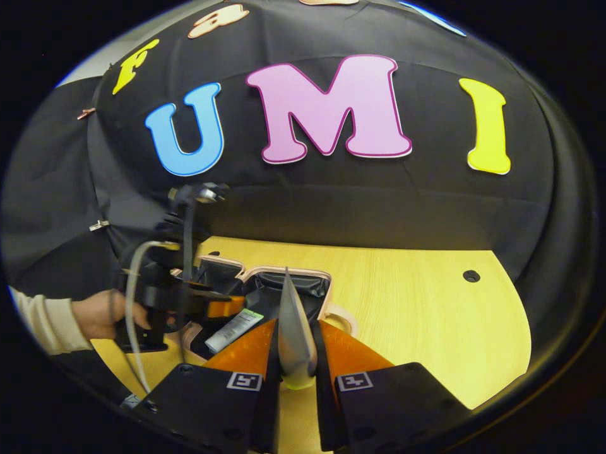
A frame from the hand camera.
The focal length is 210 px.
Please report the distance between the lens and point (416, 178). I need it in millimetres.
423 millimetres
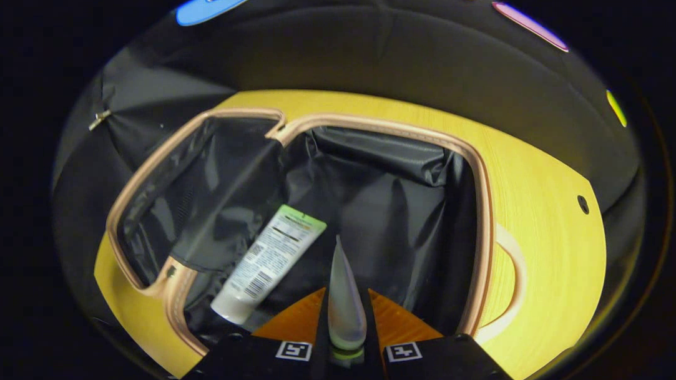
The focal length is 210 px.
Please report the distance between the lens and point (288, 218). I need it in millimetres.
207 millimetres
